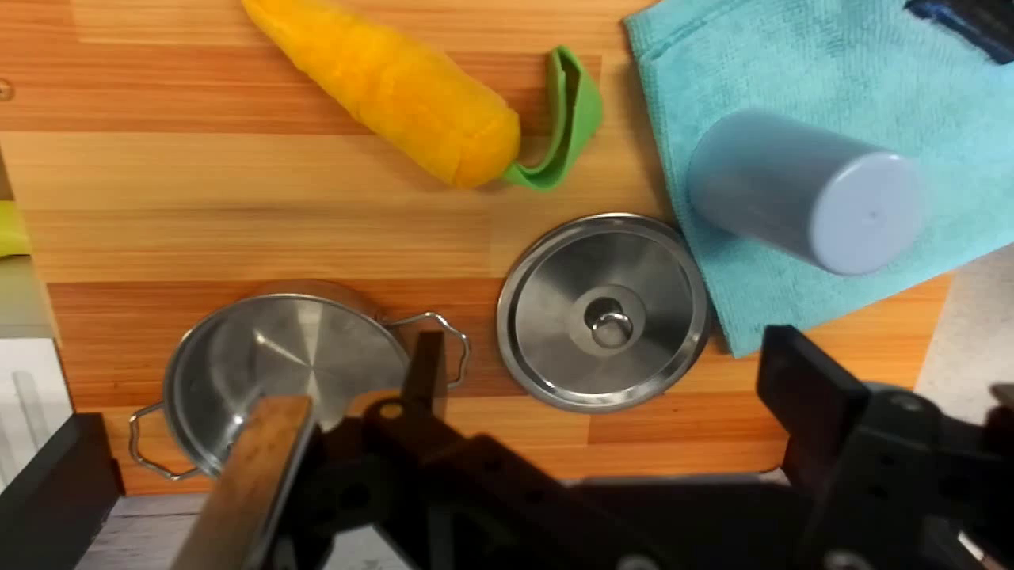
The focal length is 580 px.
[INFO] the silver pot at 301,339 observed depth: 25.0 cm.
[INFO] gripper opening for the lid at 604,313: 9.2 cm.
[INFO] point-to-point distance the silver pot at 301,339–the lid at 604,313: 13.1 cm.
